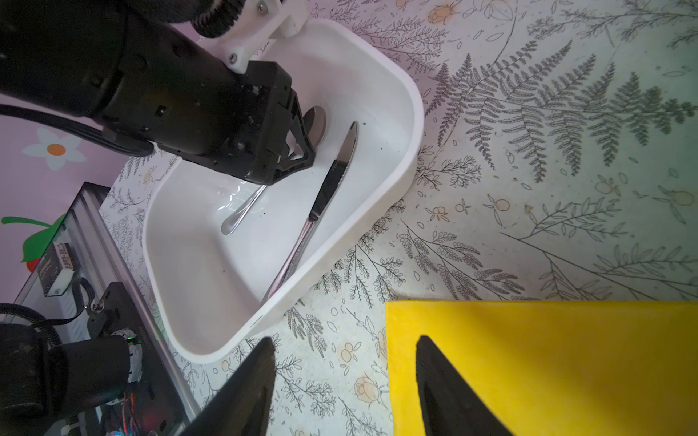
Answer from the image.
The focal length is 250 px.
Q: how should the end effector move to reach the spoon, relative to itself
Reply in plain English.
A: Your fingertips get to the spoon if you move the hand 0.027 m to the left, 0.056 m up and 0.192 m forward.
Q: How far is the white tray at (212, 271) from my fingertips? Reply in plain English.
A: The white tray is located 0.202 m from the end effector's fingertips.
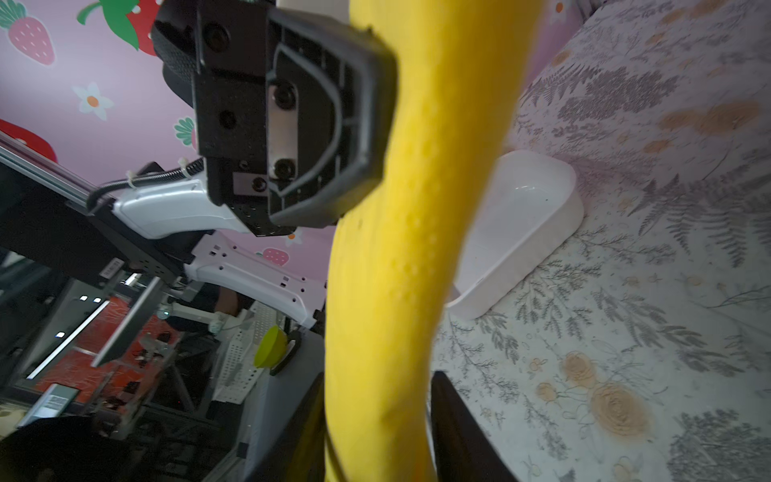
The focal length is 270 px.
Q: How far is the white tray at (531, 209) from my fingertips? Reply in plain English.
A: The white tray at (531, 209) is located 0.403 m from the end effector's fingertips.
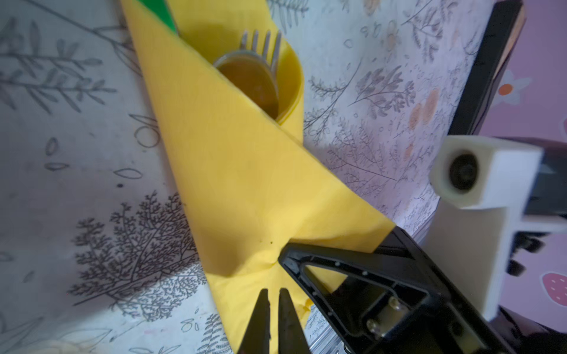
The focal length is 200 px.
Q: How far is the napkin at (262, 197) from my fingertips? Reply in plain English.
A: The napkin is located 0.046 m from the end effector's fingertips.
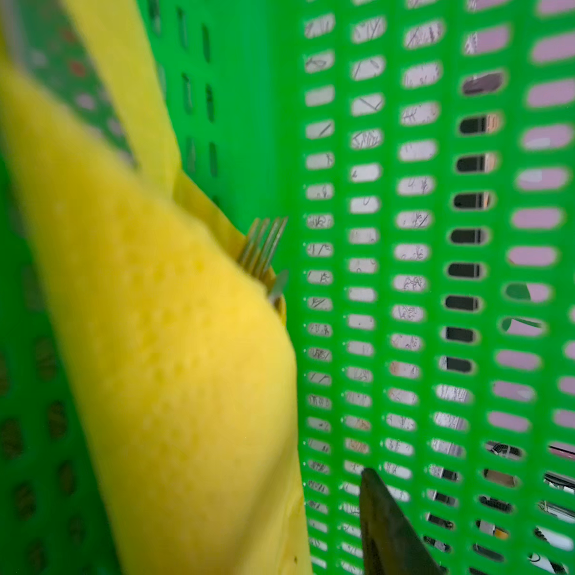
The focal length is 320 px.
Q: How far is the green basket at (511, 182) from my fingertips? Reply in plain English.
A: The green basket at (511, 182) is located 0.093 m from the end effector's fingertips.
